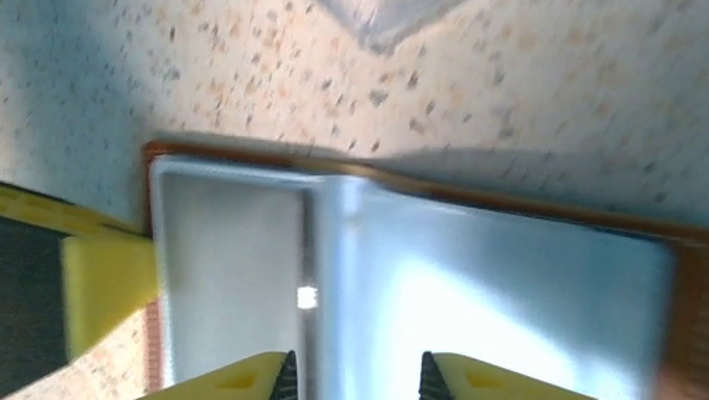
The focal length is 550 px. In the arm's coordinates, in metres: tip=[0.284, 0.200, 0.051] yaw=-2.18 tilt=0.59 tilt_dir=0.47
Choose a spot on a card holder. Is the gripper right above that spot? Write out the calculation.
Card holder: pixel (461, 282)
Going straight down, the gripper lands at: (448, 295)
Offset right in the picture ≈ 0.004 m
Offset up in the picture ≈ 0.004 m
Picture right, in the arm's axes = (cos(yaw), sin(yaw)) = (cos(-2.18), sin(-2.18)) = (-0.572, -0.820)
Picture up, in the arm's axes = (-sin(yaw), cos(yaw)) = (0.820, -0.572)
Move = offset right × picture right + offset up × picture up = 0.004 × (-0.572, -0.820) + 0.004 × (0.820, -0.572) = (0.001, -0.006) m
Target = tip + move = (0.284, 0.200) + (0.001, -0.006) = (0.285, 0.194) m
Distance to move = √(0.001² + (-0.006)²) = 0.006 m
Lined up (within 0.02 m)? 0.006 < 0.02, so yes
